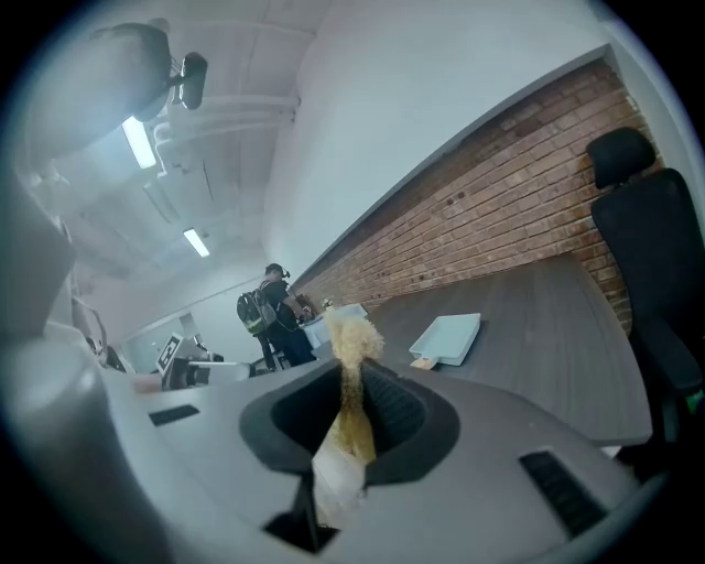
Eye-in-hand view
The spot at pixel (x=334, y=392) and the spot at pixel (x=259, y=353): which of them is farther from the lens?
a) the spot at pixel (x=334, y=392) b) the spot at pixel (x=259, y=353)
b

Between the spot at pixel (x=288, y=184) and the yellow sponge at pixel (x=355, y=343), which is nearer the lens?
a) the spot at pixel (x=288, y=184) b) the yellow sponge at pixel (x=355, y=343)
b

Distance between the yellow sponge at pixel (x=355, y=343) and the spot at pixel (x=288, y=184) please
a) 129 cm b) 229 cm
b

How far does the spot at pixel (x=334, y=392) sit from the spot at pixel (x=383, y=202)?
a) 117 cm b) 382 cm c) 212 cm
a

